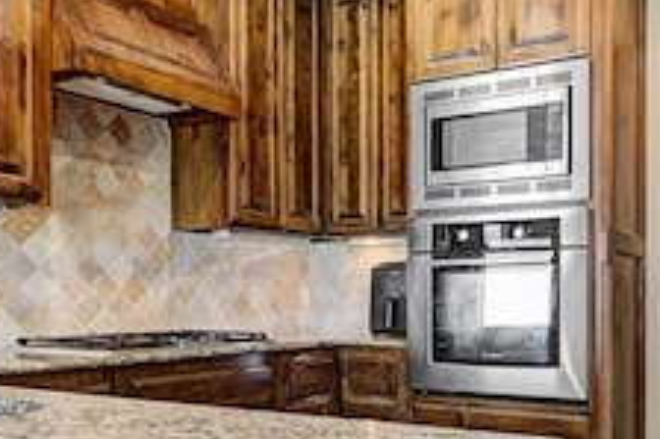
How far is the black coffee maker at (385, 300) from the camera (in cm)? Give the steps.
Edges: (389, 261), (388, 336)
Real span: about 36.6 cm
Apparent span = sqrt((389 - 388)^2 + (336 - 261)^2) = 75 px
Focal length: about 810 px
Distance = focal length * real span / apparent span = 810 * 36.6 / 75 = 395.3 cm
